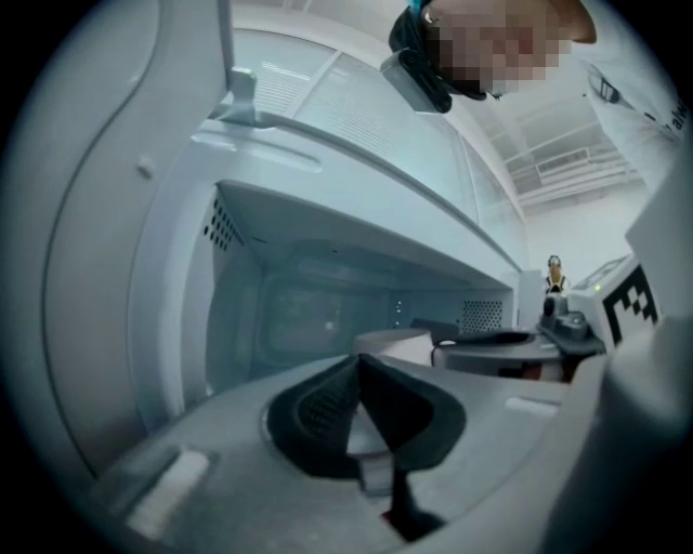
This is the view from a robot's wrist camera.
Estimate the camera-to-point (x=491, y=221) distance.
Estimated at 1104 millimetres.
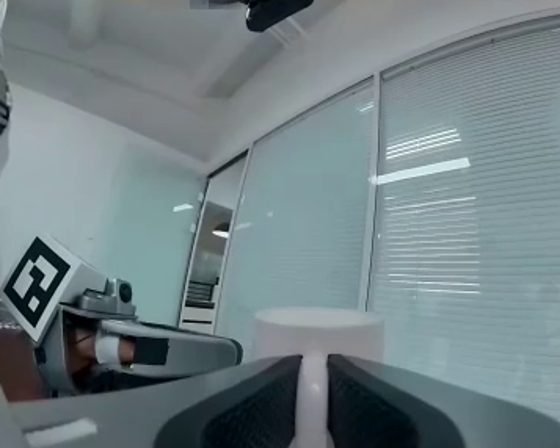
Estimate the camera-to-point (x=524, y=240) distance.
Estimated at 475 millimetres.
